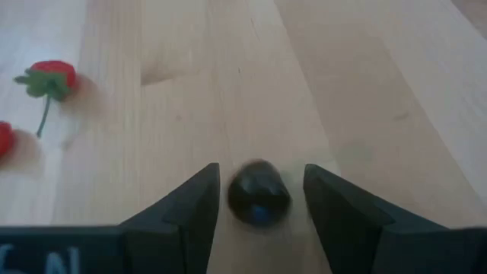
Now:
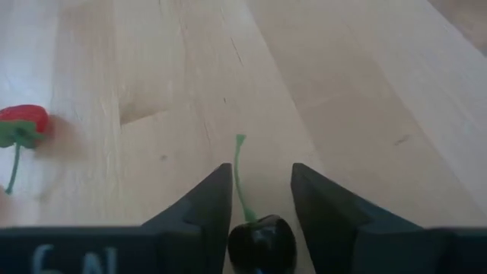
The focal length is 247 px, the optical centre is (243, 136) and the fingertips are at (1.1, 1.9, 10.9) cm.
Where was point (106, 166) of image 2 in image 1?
[125, 123]
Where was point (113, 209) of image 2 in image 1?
[129, 163]
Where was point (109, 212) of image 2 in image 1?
[125, 165]
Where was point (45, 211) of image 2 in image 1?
[67, 158]
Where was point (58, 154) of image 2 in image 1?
[82, 108]
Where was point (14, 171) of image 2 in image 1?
[43, 119]
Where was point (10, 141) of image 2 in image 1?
[42, 92]
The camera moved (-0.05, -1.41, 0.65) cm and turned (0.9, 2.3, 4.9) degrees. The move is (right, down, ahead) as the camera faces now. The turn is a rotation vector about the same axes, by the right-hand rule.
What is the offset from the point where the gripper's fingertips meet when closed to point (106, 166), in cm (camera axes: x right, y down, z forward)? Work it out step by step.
Same point in image 1: (125, 123)
Lens distortion: small
With the camera's turn undone = (125, 123) rotated by (-0.9, -2.3, -4.9) degrees = (112, 137)
Disparity in y = 137 − 166 = -29 px
Pixels from centre = 137 − 136 = 1 px
Depth = (focal length × move down − pixels from centre × move ahead) ÷ disparity = (247 × (-1.41) − 1 × 0.65) ÷ (-29) = (-348.27 − 0.65) ÷ (-29) = -348.92 ÷ (-29) = 12.0 cm
Right of the camera = (x − centre x) × depth ÷ focal length = (106 − 243) × 12.0 ÷ 247 = -6.7 cm
Down from the camera = (y − centre y) × depth ÷ focal length = (166 − 136) × 12.0 ÷ 247 = 1.5 cm
From the fingertips = (right, down, depth) − fingertips = (-6.7, 1.5, 12.0) − (1.1, 1.9, 10.9) = (-7.8, -0.4, 1.1) cm
Between the fingers? no
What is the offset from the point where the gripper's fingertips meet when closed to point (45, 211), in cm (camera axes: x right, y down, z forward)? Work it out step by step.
Same point in image 1: (67, 158)
Lens distortion: small
With the camera's turn undone = (67, 158) rotated by (-0.9, -2.3, -4.9) degrees = (54, 179)
Disparity in y = 179 − 211 = -32 px
Pixels from centre = 179 − 136 = 43 px
Depth = (focal length × move down − pixels from centre × move ahead) ÷ disparity = (247 × (-1.41) − 43 × 0.65) ÷ (-32) = (-348.27 − 27.95) ÷ (-32) = -376.22 ÷ (-32) = 11.8 cm
Right of the camera = (x − centre x) × depth ÷ focal length = (45 − 243) × 11.8 ÷ 247 = -9.5 cm
Down from the camera = (y − centre y) × depth ÷ focal length = (211 − 136) × 11.8 ÷ 247 = 3.6 cm
From the fingertips = (right, down, depth) − fingertips = (-9.5, 3.6, 11.8) − (1.1, 1.9, 10.9) = (-10.6, 1.7, 0.9) cm
Between the fingers? no
